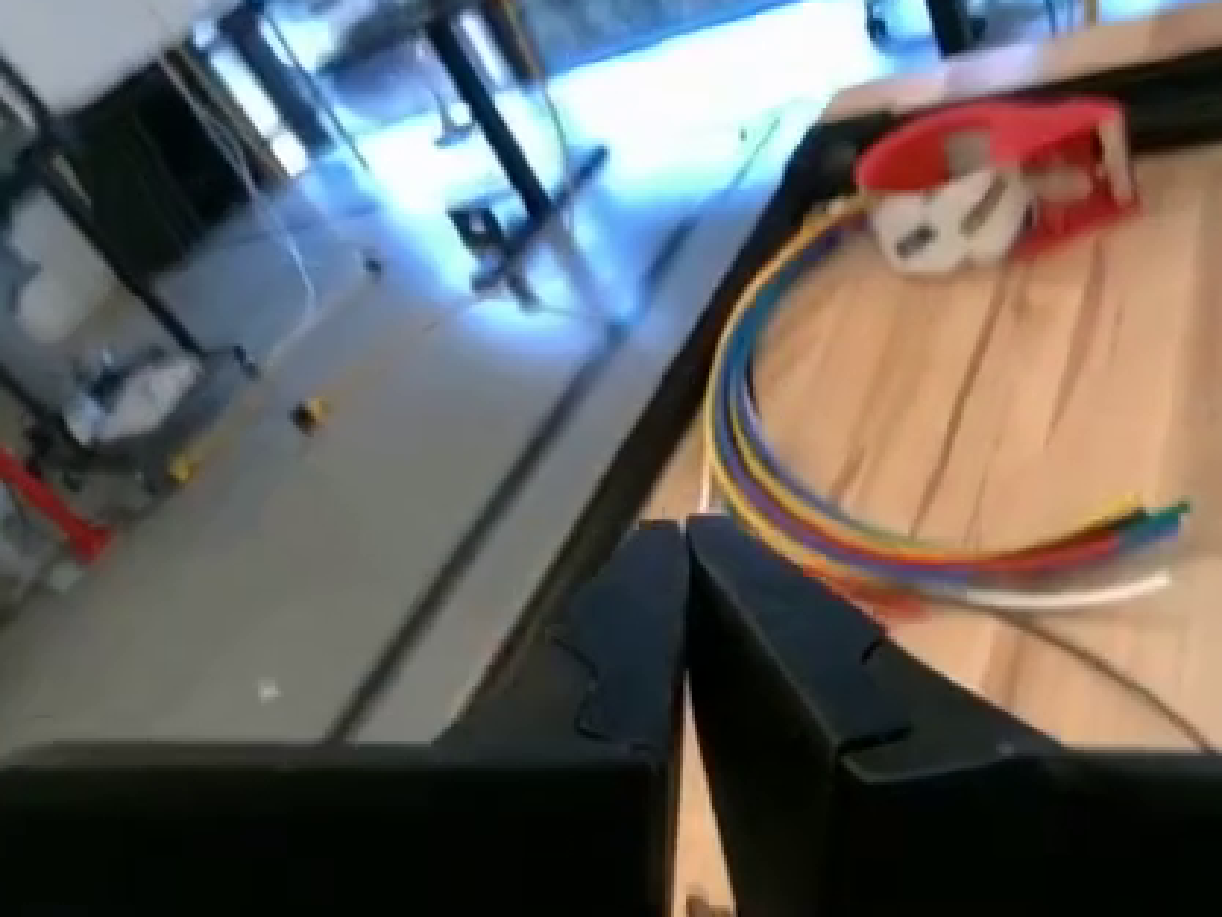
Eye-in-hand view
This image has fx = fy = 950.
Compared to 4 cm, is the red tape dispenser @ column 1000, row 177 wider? Yes
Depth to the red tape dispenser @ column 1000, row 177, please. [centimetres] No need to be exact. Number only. 48
